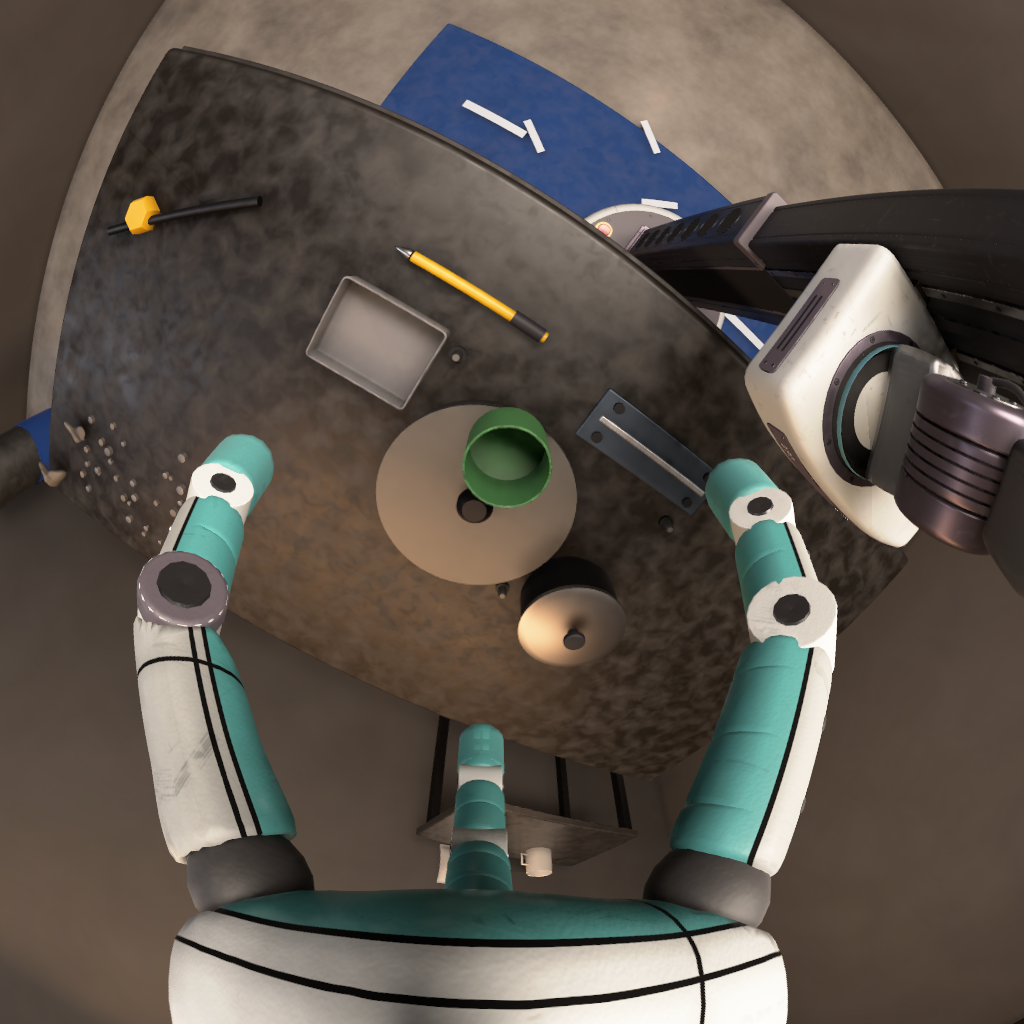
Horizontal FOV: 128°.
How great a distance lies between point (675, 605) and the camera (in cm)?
85.8

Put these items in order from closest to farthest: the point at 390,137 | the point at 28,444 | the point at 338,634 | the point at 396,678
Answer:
the point at 390,137
the point at 338,634
the point at 396,678
the point at 28,444

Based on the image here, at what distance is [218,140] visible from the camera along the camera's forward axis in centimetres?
43.8

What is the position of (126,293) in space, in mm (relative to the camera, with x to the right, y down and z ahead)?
(-680, -385, 540)

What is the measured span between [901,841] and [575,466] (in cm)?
216.1

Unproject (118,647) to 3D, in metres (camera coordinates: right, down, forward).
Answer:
(-1.557, 0.536, 1.287)

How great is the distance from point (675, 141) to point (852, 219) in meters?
1.209

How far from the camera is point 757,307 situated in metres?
0.658

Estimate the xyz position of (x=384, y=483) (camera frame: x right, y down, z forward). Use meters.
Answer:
(-0.193, -0.043, 0.676)

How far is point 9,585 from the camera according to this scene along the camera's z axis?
1034mm

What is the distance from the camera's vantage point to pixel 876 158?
97.7cm

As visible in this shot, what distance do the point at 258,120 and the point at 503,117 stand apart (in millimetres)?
929

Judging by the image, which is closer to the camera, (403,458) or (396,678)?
(403,458)

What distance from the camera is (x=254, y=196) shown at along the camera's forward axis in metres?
0.485

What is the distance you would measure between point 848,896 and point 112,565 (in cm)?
359.1

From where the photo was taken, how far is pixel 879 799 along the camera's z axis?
4.223ft

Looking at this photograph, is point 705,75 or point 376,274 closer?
point 376,274

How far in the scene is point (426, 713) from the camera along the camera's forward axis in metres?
2.064

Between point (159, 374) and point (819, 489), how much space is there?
38.37 inches

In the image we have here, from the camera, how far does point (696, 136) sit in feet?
3.444

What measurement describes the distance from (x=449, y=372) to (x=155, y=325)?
0.540 meters

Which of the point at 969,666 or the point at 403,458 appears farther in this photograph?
the point at 969,666

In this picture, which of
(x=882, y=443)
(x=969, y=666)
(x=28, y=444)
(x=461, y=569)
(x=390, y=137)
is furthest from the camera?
(x=969, y=666)
